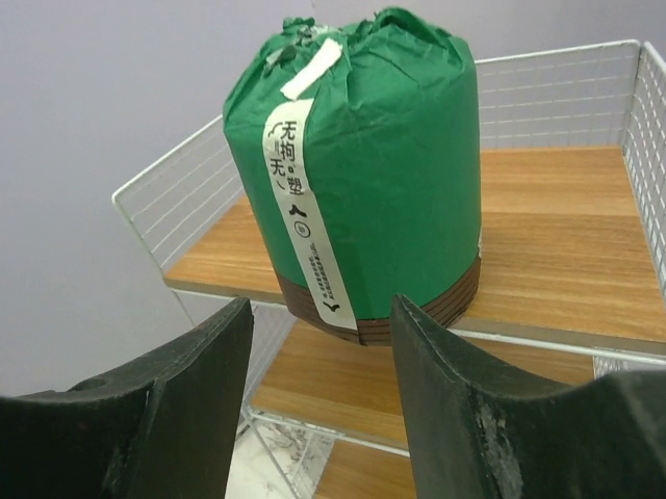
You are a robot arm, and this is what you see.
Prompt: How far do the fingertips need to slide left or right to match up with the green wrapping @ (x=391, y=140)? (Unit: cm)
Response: Close to 2.5 cm right.

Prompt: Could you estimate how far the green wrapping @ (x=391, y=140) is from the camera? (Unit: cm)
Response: Looks like 13.5 cm.

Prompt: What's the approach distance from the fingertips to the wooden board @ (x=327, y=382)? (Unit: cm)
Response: 7.5 cm in the pointing direction.

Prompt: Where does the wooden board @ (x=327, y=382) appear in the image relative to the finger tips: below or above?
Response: In the image, the wooden board @ (x=327, y=382) is below the finger tips.

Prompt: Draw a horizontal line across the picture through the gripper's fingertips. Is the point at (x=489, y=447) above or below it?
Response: In the picture, the point at (x=489, y=447) is below the gripper's fingertips.

